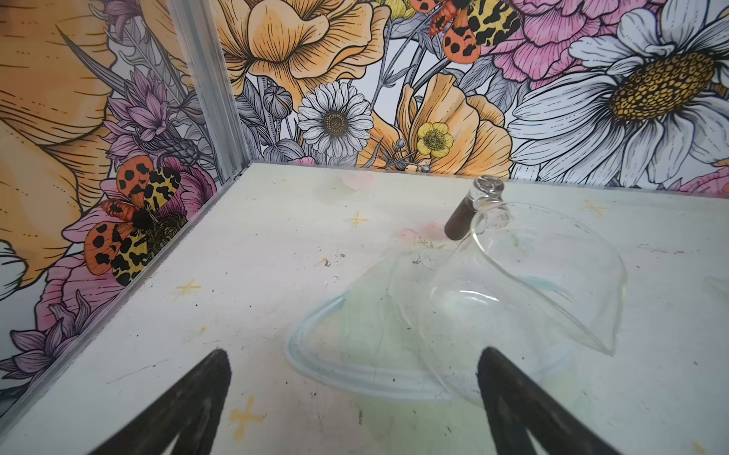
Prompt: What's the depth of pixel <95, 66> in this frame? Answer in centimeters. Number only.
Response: 26.1

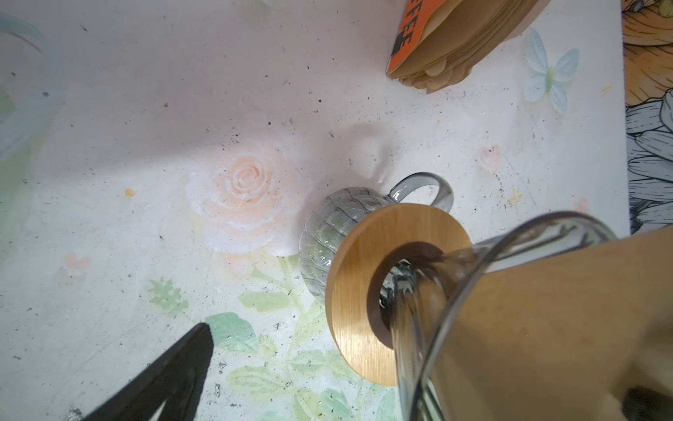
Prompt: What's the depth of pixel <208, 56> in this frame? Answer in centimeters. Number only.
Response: 19.4

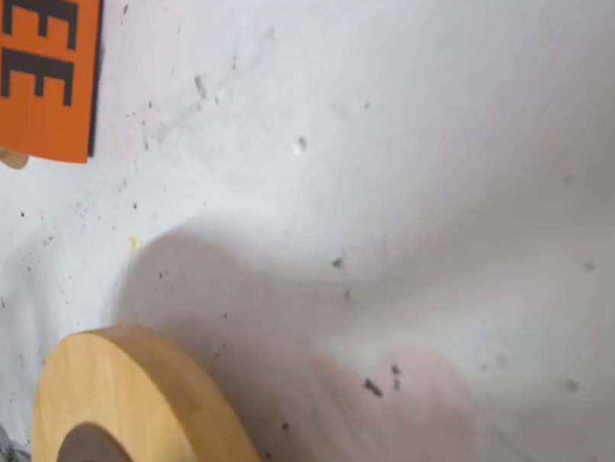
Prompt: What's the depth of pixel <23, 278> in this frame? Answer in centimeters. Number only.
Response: 20.4

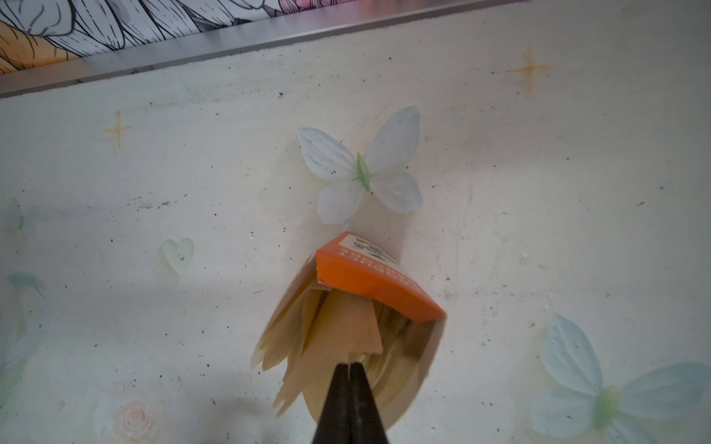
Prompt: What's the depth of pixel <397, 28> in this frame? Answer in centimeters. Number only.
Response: 21.0

